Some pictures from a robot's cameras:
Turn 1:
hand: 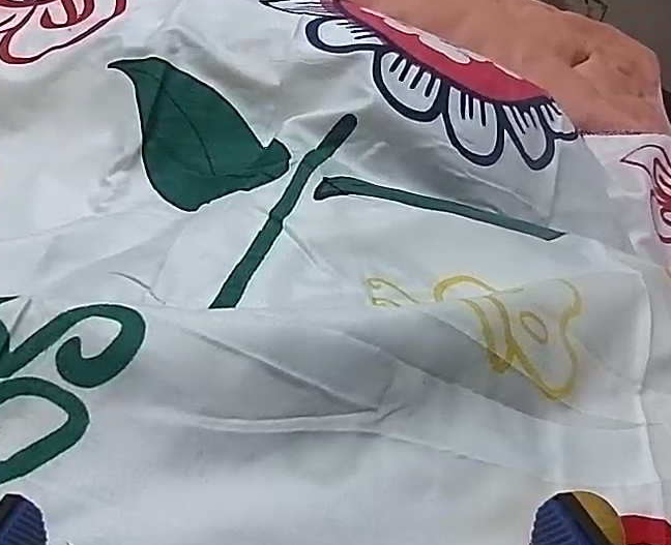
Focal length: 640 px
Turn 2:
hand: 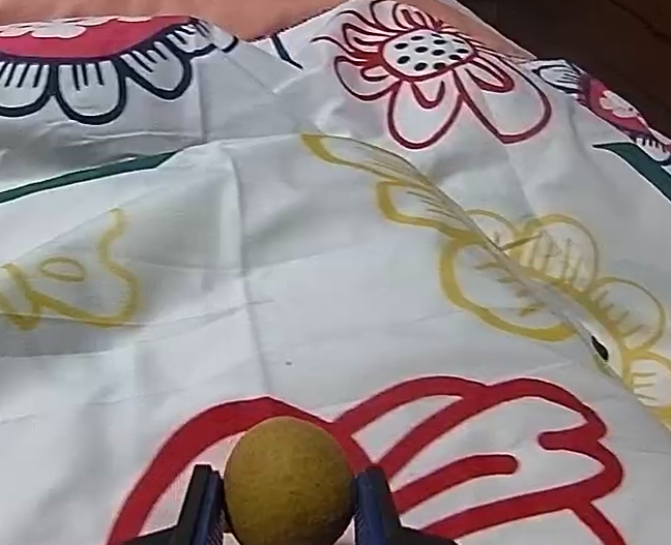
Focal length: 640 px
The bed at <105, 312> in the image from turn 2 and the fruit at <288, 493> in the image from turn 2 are 11.6 centimeters apart.
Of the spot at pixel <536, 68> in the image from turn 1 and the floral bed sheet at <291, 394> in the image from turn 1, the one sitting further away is the spot at pixel <536, 68> in the image from turn 1.
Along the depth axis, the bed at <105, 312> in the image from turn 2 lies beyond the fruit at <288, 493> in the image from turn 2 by 9.0 centimeters.
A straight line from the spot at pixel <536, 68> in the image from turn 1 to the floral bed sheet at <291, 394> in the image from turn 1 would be 57.1 centimeters long.
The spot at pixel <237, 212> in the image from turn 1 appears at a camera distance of 24.8 centimeters.
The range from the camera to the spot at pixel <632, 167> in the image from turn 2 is 43.2 centimeters.
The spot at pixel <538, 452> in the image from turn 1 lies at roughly 18.9 centimeters from the camera.
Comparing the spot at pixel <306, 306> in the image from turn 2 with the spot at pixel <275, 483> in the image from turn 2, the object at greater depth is the spot at pixel <306, 306> in the image from turn 2.
